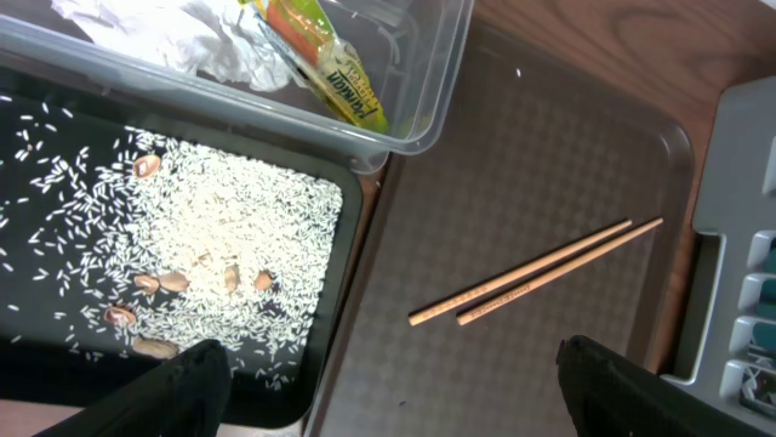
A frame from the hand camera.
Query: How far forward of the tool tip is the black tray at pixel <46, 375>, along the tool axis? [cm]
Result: 11.4 centimetres
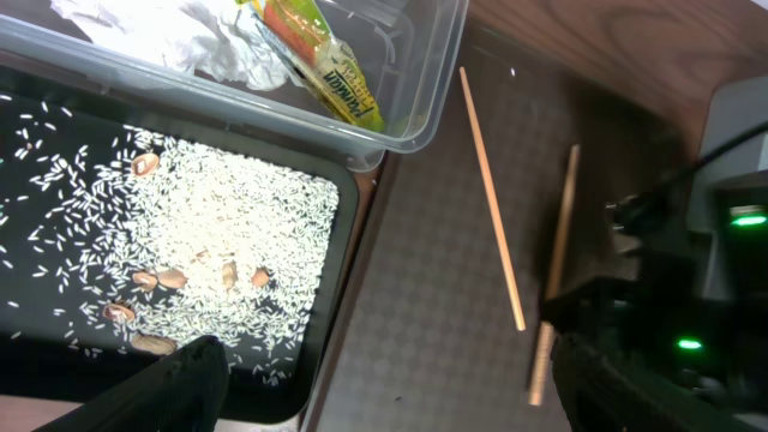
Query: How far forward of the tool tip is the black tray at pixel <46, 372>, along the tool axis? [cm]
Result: 11.4 centimetres
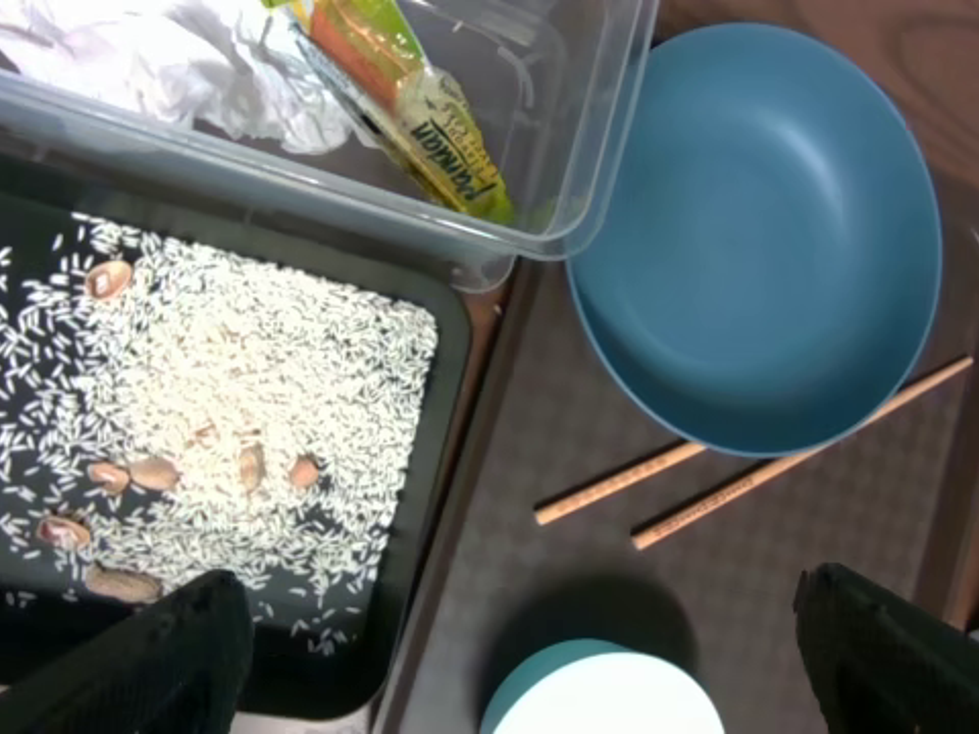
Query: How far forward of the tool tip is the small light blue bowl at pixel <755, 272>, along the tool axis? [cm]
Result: 27.4 centimetres
